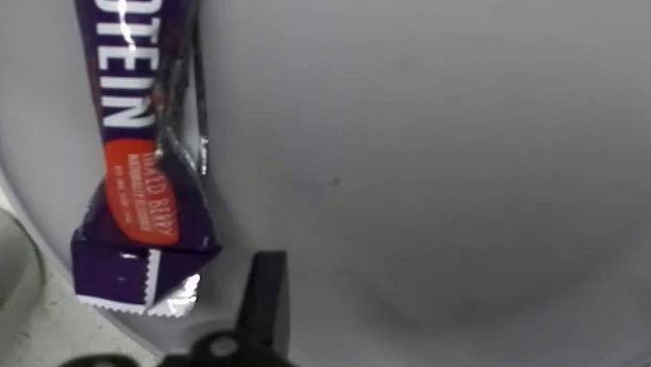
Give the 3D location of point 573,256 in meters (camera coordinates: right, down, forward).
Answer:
(0.085, 0.025, 0.235)

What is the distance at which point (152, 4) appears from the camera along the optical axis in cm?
18.4

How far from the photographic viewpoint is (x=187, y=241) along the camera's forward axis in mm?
209

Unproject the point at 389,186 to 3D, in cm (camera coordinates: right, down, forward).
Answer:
(2.1, 0.1, 22.9)

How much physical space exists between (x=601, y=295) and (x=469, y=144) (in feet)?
0.241

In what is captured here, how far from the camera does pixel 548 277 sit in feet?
0.781

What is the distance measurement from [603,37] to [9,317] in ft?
0.688

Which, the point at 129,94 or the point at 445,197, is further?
the point at 445,197

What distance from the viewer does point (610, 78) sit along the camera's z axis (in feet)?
0.685

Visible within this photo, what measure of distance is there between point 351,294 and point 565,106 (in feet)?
0.321

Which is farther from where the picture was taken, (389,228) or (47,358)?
(47,358)

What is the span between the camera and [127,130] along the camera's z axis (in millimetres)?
188

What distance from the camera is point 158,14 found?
0.605 ft

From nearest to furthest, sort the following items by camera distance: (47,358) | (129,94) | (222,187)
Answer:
1. (129,94)
2. (222,187)
3. (47,358)

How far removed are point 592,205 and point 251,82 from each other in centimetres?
11.8

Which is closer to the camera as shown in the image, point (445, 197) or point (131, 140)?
point (131, 140)

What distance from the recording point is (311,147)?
0.739ft

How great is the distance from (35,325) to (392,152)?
15.5 cm

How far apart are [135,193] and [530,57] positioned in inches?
4.83

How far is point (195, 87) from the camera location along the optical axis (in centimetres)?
21.9

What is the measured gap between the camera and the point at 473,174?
225mm

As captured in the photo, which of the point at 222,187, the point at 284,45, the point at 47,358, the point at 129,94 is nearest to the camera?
the point at 129,94

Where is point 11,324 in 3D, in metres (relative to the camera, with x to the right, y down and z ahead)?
(-0.107, 0.048, 0.238)
